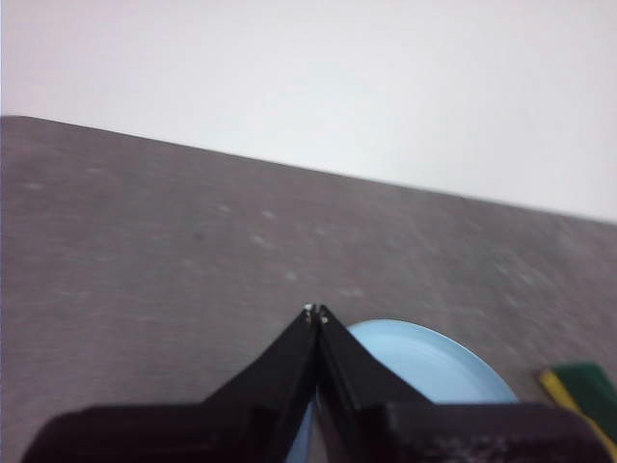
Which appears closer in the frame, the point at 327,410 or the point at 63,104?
the point at 327,410

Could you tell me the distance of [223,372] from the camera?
39.5 cm

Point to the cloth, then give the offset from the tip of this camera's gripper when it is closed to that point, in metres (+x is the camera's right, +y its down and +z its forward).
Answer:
[583, 391], offset (0.286, 0.143, 0.336)

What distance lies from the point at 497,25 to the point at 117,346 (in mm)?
747

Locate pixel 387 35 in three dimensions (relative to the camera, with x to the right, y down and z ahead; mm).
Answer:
(117, -325, 724)

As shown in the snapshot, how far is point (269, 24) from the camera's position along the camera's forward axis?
68.7cm

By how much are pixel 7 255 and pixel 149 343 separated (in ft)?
0.605

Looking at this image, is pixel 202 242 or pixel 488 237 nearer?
pixel 202 242

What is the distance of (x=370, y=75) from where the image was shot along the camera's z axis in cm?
75.8

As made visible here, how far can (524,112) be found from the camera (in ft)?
2.766

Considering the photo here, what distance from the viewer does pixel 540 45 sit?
0.772 metres

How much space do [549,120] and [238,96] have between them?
59.9cm

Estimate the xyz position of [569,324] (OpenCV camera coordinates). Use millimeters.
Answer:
(355, 130, 617)

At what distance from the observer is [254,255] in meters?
0.556

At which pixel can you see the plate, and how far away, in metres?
(424,362), 0.468 metres

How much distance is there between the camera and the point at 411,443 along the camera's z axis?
0.052 metres

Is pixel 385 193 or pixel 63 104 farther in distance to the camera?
pixel 385 193

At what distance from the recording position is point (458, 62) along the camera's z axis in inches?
30.21

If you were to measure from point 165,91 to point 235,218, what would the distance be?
270 millimetres
